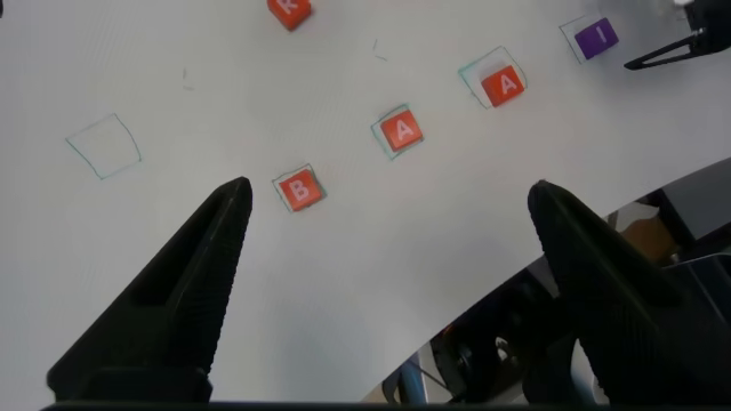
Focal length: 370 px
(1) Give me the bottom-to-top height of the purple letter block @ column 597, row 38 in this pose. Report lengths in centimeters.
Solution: 1.6 cm
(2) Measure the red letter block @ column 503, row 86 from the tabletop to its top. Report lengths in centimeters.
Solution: 1.5 cm
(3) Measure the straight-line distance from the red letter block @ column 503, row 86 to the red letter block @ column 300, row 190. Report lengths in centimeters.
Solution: 22.4 cm
